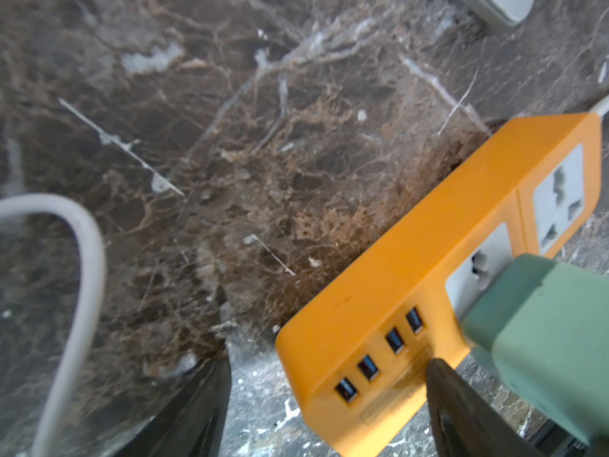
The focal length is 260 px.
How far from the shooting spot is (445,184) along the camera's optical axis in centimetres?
11.0

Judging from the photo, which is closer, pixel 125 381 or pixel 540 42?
pixel 125 381

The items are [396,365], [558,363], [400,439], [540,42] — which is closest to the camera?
[558,363]

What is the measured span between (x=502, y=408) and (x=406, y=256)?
184 mm

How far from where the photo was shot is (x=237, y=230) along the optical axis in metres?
0.092

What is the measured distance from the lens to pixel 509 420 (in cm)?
18.8

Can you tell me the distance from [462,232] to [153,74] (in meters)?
0.108

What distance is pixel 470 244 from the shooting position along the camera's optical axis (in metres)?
0.086

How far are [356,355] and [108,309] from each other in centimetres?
7.8

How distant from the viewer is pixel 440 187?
0.111 meters

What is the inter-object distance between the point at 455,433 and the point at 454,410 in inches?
0.43

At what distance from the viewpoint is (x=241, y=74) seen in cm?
8.3

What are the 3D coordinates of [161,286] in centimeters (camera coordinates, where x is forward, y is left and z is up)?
(8.8, 4.7, -1.8)

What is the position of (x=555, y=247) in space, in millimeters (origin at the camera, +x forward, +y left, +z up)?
(107, -113, -8)

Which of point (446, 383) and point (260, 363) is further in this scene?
point (260, 363)

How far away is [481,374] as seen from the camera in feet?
0.529

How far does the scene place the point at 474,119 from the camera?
116 millimetres

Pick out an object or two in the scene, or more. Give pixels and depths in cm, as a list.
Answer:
- strip (418,254): 9.0 cm
- charger (579,357): 6.1 cm
